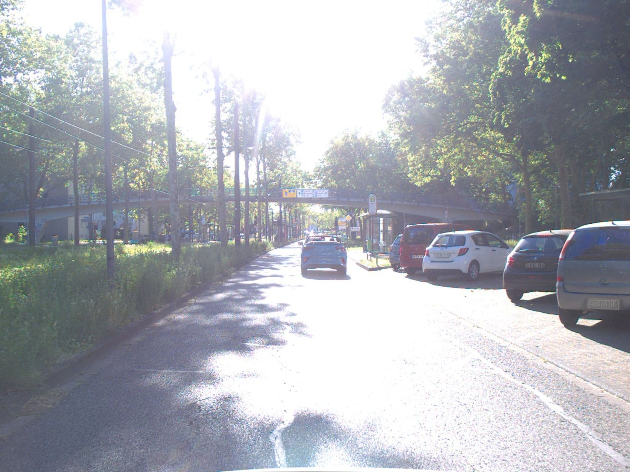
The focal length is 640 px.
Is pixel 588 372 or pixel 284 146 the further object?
pixel 284 146

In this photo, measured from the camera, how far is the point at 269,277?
22.1 meters

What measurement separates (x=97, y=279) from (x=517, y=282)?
860cm

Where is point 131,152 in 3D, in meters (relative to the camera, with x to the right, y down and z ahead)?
(-15.05, -6.56, 51.87)

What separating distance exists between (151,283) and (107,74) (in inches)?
144

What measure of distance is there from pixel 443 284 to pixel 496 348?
993cm

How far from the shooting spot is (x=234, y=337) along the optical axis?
373 inches

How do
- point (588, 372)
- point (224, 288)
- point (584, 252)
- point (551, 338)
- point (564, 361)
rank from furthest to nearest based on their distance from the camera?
1. point (224, 288)
2. point (584, 252)
3. point (551, 338)
4. point (564, 361)
5. point (588, 372)

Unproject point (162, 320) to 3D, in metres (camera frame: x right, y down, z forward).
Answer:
(-2.66, 1.41, 11.03)

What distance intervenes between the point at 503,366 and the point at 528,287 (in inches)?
252

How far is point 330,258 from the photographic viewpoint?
23.6m

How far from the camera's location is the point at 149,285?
451 inches

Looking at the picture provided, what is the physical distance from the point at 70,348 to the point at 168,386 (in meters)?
1.54

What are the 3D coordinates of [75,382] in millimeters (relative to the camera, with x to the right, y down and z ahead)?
(-2445, 1425, 6479)

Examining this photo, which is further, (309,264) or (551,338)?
(309,264)

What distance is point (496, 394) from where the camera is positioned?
6.28m

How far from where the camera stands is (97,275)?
11.7 metres

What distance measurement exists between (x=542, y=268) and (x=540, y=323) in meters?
2.91

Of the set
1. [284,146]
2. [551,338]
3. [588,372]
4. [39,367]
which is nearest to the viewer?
[39,367]

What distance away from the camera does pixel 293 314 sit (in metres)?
12.1

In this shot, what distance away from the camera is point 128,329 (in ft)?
30.1

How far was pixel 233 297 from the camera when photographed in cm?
1517
